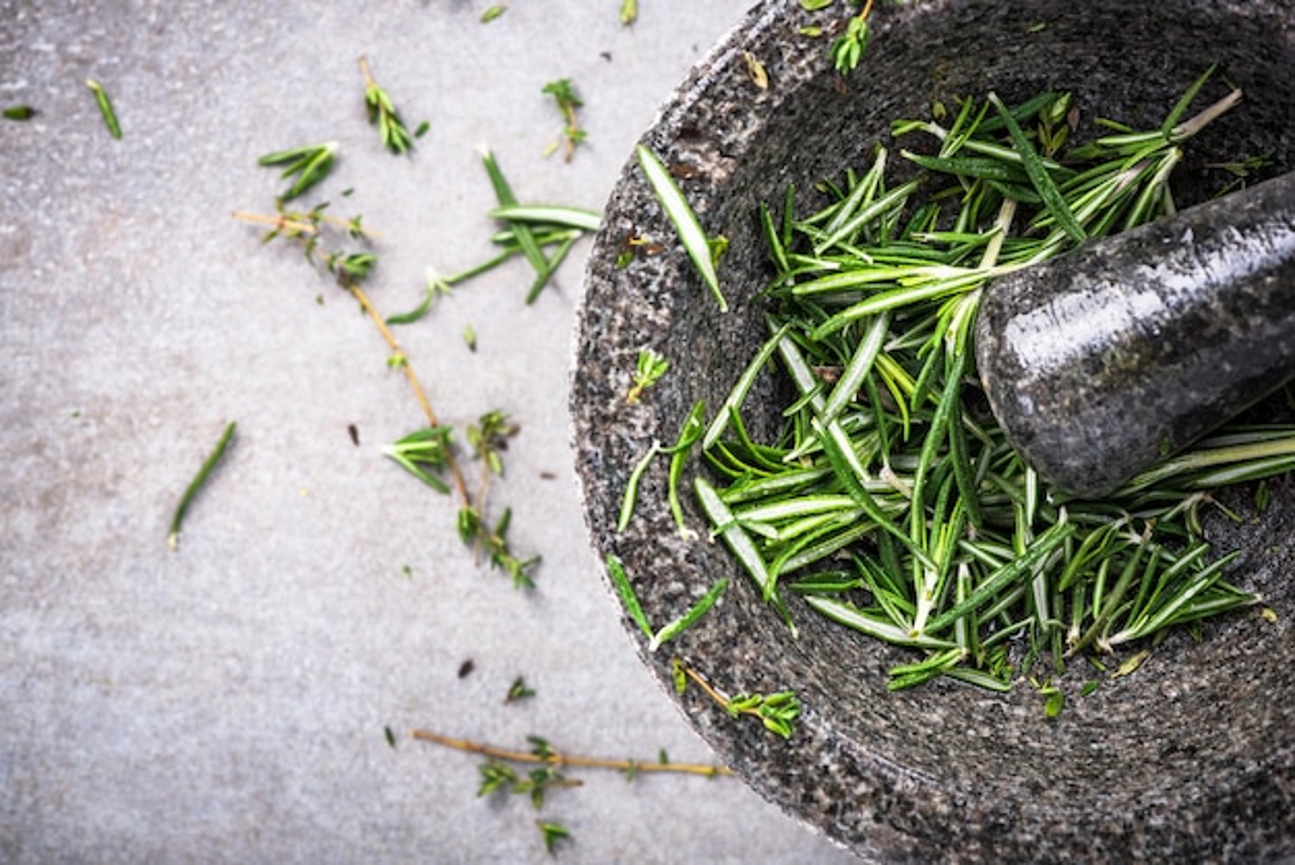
1. How far does the herb clipping on counter located at 199,483 lie from the point of view of this shot?
around 356 mm
2. Is the thin twig located at 563,756 further away from the camera than the green herb bit located at 683,220? Answer yes or no.
yes
3. what is distance of pixel 927,21 to the camera
around 274 mm
4. If I'm looking through this camera, how far away is pixel 962,555?
around 293 mm
5. What is the depth value of pixel 1194,524?
around 294 mm
